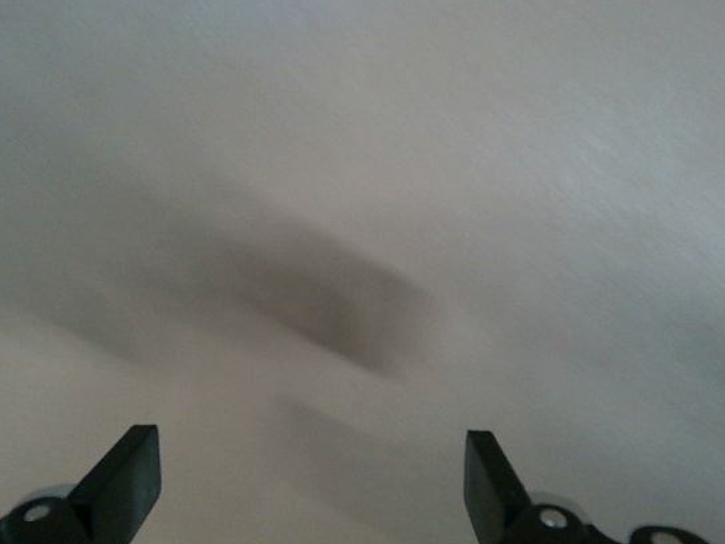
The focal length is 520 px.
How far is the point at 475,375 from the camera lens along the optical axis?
20.0 cm

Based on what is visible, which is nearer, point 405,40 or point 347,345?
point 405,40

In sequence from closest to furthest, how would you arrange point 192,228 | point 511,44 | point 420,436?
point 511,44 → point 192,228 → point 420,436

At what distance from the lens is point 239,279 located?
18.9 centimetres

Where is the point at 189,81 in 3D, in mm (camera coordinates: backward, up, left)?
(-168, 63, 57)

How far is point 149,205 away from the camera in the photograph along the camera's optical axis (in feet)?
0.595

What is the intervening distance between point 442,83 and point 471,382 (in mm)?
109

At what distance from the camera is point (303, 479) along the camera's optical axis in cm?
21.7

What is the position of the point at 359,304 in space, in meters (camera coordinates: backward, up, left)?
(-0.191, -0.012, 0.001)

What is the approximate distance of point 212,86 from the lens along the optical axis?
0.168 meters

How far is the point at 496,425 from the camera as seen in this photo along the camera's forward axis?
207mm

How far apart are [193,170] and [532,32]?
120mm

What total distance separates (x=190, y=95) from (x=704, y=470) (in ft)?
0.791

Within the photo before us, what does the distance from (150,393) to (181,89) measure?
11.8 cm

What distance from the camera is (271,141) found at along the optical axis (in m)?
0.174

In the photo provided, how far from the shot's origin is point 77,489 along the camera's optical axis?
0.379 ft

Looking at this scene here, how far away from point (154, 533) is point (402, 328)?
14.7 centimetres

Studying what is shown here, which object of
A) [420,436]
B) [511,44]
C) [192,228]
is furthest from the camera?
[420,436]

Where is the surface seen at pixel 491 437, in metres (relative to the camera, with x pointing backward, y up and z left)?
(-0.145, -0.045, -0.035)

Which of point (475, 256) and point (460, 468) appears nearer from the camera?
point (475, 256)

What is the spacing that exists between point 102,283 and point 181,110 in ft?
0.236

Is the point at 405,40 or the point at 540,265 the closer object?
the point at 405,40

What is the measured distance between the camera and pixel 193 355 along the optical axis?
0.200 metres
